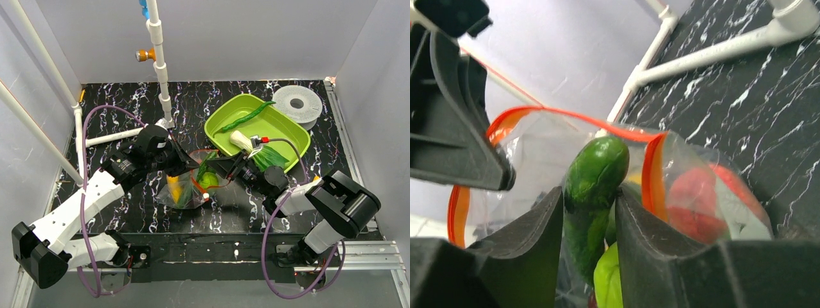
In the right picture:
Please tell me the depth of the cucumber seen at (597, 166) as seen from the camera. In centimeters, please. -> The camera is 11.7 cm from the cucumber seen at (597, 166).
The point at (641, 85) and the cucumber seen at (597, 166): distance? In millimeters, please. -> Close to 558 mm.
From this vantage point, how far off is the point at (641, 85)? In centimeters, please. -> Estimated at 64.7 cm.
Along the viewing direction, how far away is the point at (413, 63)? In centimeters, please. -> Estimated at 17.1 cm.
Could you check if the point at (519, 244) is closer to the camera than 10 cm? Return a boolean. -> True
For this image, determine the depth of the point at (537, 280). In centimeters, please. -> Somewhere near 8.3 cm.
